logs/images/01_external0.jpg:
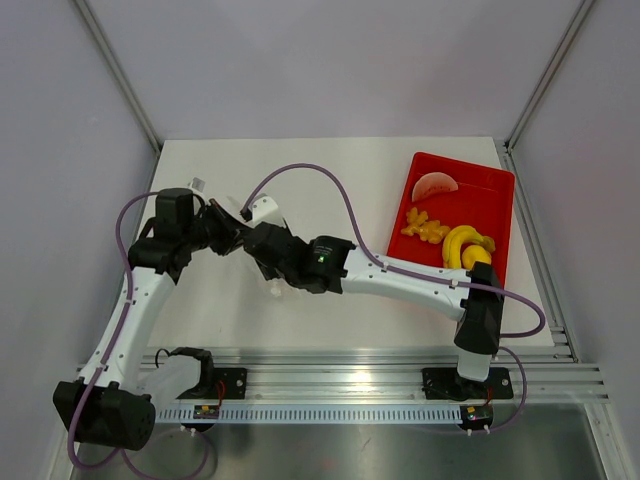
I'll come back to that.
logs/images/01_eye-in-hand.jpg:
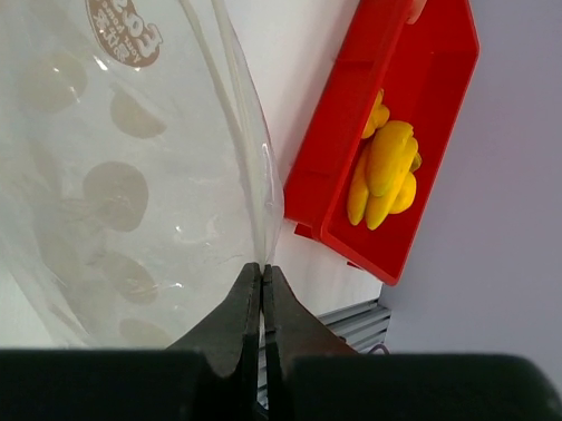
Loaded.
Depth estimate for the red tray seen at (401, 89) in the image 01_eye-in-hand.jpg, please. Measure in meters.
0.716 metres

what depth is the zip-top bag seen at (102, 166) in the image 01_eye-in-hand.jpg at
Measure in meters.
0.323 metres

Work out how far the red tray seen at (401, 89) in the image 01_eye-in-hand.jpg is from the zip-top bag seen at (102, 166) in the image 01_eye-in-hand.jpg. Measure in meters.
0.540 metres

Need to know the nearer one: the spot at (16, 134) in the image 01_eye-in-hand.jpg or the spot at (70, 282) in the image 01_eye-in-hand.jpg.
The spot at (16, 134) in the image 01_eye-in-hand.jpg

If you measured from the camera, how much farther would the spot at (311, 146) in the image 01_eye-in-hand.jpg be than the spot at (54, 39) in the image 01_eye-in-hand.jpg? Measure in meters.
0.244 metres

